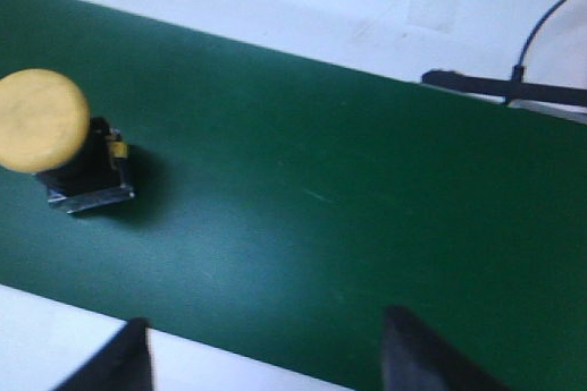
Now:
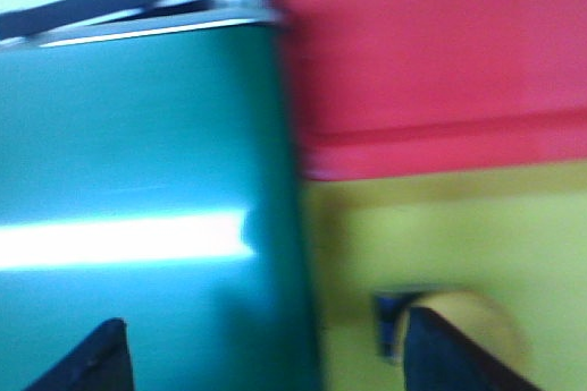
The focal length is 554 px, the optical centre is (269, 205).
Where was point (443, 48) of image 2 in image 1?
out of view
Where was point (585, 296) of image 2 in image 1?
out of view
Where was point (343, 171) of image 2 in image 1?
out of view
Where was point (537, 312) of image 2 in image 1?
out of view
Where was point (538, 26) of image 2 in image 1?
out of view
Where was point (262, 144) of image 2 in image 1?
out of view
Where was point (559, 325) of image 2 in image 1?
out of view
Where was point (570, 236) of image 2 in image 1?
out of view
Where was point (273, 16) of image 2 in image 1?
out of view
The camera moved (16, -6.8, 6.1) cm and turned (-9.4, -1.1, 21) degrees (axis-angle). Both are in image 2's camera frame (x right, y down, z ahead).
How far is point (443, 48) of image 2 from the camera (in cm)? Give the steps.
Match in image 1: out of view, so can't triangulate
Depth ≈ 25.3 cm
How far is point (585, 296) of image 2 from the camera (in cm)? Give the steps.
Match in image 1: out of view, so can't triangulate
Depth ≈ 24.2 cm
